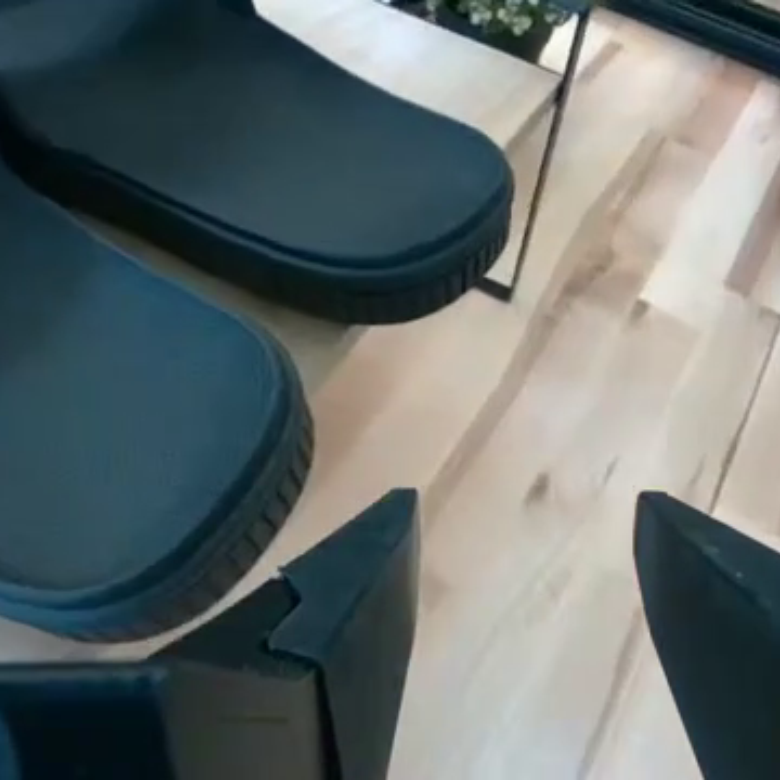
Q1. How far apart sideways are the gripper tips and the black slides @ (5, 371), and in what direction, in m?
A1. 0.120 m to the left

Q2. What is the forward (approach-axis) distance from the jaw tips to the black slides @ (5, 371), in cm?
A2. 6.1 cm

